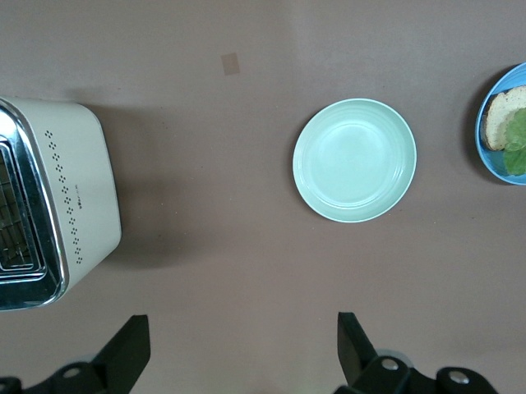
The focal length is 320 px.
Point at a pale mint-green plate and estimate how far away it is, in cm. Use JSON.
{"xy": [355, 152], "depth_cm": 52.0}
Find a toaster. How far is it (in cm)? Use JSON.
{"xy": [59, 207], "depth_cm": 36.8}
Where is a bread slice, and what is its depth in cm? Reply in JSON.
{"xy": [506, 103], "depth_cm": 49.9}
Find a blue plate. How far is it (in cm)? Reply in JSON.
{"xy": [486, 153], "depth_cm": 52.4}
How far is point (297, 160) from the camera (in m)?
0.51
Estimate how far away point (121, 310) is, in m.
0.59
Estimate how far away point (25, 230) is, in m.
0.35
